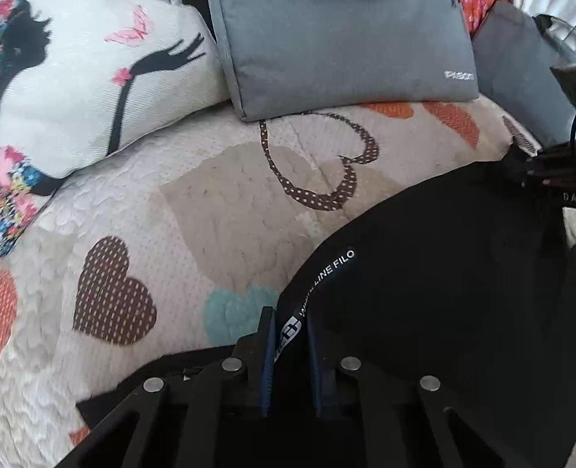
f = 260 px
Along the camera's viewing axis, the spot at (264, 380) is 7 cm out.
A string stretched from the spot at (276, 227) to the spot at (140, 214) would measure 11 cm.
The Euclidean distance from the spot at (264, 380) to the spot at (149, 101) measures 21 cm.
